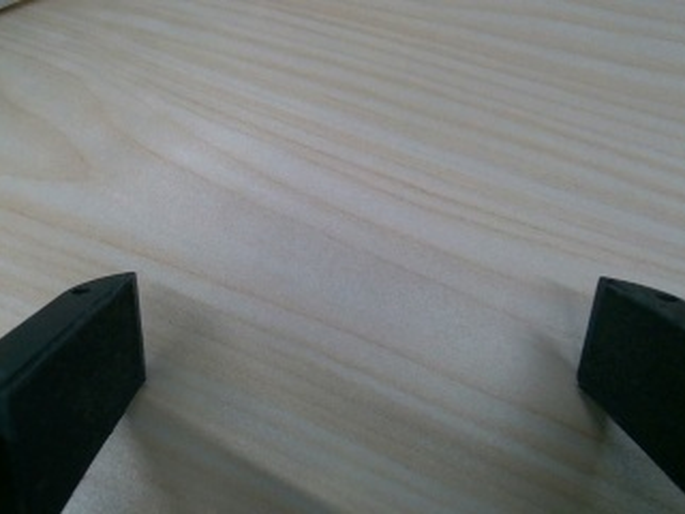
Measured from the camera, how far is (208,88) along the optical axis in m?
0.14

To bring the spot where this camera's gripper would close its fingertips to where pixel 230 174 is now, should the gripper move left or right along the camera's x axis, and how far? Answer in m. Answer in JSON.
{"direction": "left", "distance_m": 0.032}

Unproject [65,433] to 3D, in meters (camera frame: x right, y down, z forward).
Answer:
(-0.037, 0.024, 0.060)

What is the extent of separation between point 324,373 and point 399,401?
17mm

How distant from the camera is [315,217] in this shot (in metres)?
0.12

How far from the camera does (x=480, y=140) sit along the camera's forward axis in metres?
0.13

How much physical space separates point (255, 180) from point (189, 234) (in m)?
0.02

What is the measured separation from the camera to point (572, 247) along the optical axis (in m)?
0.12

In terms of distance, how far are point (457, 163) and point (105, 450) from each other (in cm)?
10.9

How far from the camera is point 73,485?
2.47 inches

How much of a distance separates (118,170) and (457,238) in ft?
0.30

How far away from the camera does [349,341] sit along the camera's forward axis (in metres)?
0.10

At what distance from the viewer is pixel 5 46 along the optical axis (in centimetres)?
13.9

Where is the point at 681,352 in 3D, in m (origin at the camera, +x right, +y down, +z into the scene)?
(0.047, 0.013, 0.068)

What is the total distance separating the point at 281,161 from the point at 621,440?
0.333 ft

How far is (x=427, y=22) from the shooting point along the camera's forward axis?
153mm

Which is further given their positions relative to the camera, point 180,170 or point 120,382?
point 180,170

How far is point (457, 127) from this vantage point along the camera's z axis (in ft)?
0.44

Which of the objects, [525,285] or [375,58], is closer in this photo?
[525,285]

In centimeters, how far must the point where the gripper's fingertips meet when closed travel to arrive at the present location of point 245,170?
4.2

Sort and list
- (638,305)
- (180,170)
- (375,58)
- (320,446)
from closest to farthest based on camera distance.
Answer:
(638,305) → (320,446) → (180,170) → (375,58)

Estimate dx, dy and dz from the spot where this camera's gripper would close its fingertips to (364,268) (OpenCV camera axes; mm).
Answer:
(3, -4, 1)

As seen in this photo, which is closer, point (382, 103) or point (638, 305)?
point (638, 305)

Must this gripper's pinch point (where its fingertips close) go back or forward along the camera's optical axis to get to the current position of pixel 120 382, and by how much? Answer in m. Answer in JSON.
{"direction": "back", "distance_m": 0.038}

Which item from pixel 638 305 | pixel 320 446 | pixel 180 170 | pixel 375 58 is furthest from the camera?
pixel 375 58

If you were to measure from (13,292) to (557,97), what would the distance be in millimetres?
155

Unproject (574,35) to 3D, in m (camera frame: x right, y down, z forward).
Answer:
(0.074, -0.071, 0.153)
